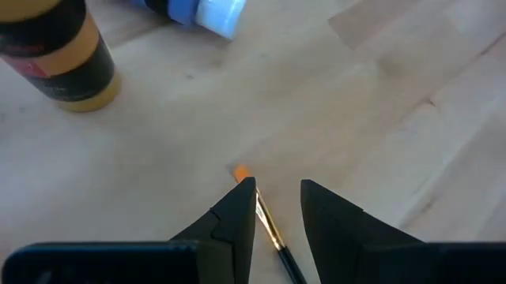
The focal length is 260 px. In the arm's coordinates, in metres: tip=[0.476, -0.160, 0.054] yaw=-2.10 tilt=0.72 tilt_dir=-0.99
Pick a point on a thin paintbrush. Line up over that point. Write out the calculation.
Thin paintbrush: pixel (269, 229)
Where the gripper would land: (250, 195)
Offset right in the picture ≈ 0.010 m
Offset up in the picture ≈ -0.019 m
Picture right, in the arm's axes = (cos(yaw), sin(yaw)) = (cos(-2.10), sin(-2.10)) = (-0.505, -0.863)
Picture up, in the arm's axes = (-sin(yaw), cos(yaw)) = (0.863, -0.505)
Move = offset right * picture right + offset up * picture up = 0.010 * (-0.505, -0.863) + (-0.019) * (0.863, -0.505) = (-0.021, 0.001) m
Target = tip + move = (0.476, -0.160) + (-0.021, 0.001) = (0.455, -0.159) m
Distance to move = sqrt((-0.021)^2 + 0.001^2) = 0.021 m
Lined up before the move (within 0.02 m)? 0.021 >= 0.02, so no
